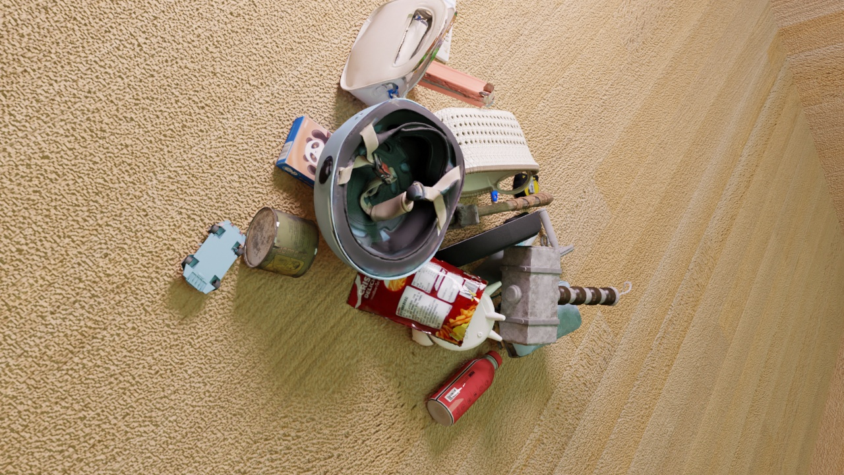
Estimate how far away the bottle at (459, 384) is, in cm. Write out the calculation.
Opposite edges: (432, 419), (498, 353)
Physical span across the view ≈ 17.4 cm
Span in the image = √((498 - 432)² + (419 - 353)²) = 93 px
Focal length ≈ 610 px
Distance = focal length · physical span / span in the image = 610 · 17.4 / 93 = 114.1 cm
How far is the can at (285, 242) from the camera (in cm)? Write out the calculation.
Opposite edges: (246, 233), (316, 251)
Physical span across the view ≈ 10.5 cm
Span in the image = √((316 - 246)² + (251 - 233)²) = 72 px
Distance = focal length · physical span / span in the image = 610 · 10.5 / 72 = 89.0 cm
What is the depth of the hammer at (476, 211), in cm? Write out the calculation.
Opposite edges: (452, 218), (553, 196)
Physical span across the view ≈ 20.1 cm
Span in the image = √((553 - 452)² + (218 - 196)²) = 103 px
Distance = focal length · physical span / span in the image = 610 · 20.1 / 103 = 119.0 cm
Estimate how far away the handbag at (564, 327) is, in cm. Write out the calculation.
Opposite edges: (569, 284), (509, 355)
Physical span across the view ≈ 18.9 cm
Span in the image = √((569 - 509)² + (355 - 284)²) = 93 px
Distance = focal length · physical span / span in the image = 610 · 18.9 / 93 = 124.0 cm
